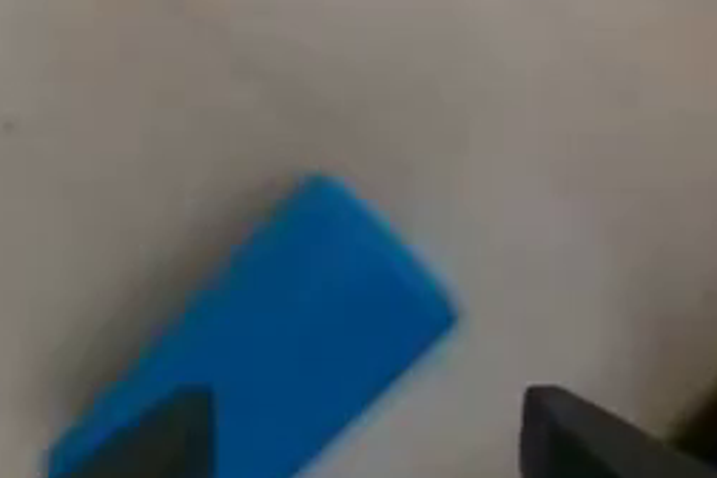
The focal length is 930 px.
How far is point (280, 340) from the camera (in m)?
0.128
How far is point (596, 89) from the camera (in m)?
0.138
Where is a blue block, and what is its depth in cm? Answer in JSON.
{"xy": [254, 359], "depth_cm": 12.9}
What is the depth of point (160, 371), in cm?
13.6
